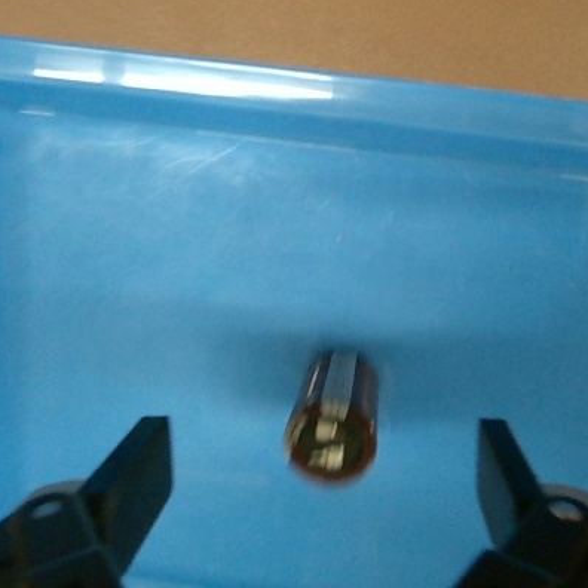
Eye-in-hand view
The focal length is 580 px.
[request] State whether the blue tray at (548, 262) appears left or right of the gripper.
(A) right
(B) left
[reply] A
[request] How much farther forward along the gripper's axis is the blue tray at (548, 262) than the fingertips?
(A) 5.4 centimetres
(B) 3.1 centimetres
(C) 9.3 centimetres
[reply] A
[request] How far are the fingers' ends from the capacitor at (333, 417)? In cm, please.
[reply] 1.6 centimetres
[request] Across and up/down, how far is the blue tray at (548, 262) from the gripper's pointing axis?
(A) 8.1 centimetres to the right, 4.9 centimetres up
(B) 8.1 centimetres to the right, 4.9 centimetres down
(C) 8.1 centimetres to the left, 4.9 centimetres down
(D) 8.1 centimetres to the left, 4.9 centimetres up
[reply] A
